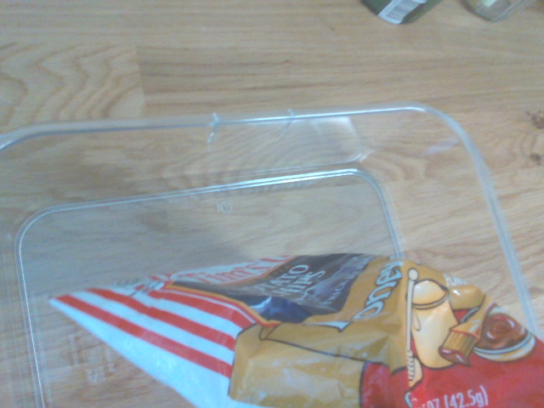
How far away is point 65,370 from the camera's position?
262mm

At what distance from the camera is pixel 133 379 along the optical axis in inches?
10.70

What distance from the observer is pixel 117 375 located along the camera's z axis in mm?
270

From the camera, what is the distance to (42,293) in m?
0.269

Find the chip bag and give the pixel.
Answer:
(340, 340)

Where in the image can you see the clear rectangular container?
(442, 127)

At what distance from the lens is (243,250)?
31.8 cm
